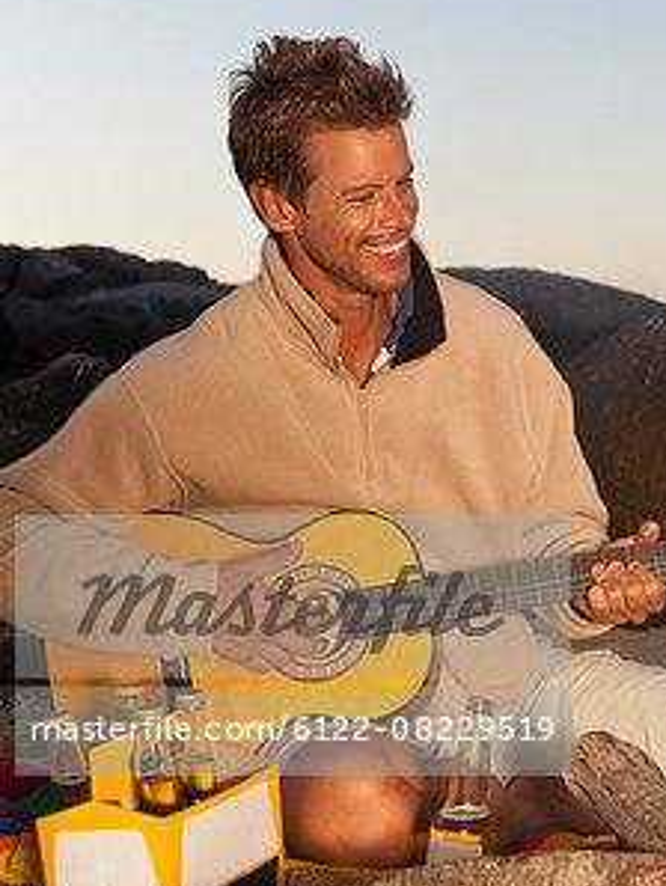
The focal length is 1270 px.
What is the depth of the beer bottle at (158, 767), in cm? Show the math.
Opposite edges: (147, 705), (162, 815)
Physical span ~ 21.8 cm
Apparent span = sqrt((162 - 147)**2 + (815 - 705)**2) = 111 px
Distance = focal length * physical span / apparent span = 1270 * 21.8 / 111 = 249.4 cm
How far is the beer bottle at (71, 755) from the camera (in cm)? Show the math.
Opposite edges: (63, 713), (72, 804)
Physical span ~ 19.8 cm
Apparent span = sqrt((72 - 63)**2 + (804 - 713)**2) = 91 px
Distance = focal length * physical span / apparent span = 1270 * 19.8 / 91 = 276.3 cm
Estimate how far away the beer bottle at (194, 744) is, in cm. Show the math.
Opposite edges: (188, 688), (203, 798)
Physical span ~ 22.2 cm
Apparent span = sqrt((203 - 188)**2 + (798 - 688)**2) = 111 px
Distance = focal length * physical span / apparent span = 1270 * 22.2 / 111 = 254.0 cm
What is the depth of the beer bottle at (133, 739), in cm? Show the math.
Opposite edges: (132, 685), (142, 808)
Physical span ~ 24.6 cm
Apparent span = sqrt((142 - 132)**2 + (808 - 685)**2) = 123 px
Distance = focal length * physical span / apparent span = 1270 * 24.6 / 123 = 254.0 cm
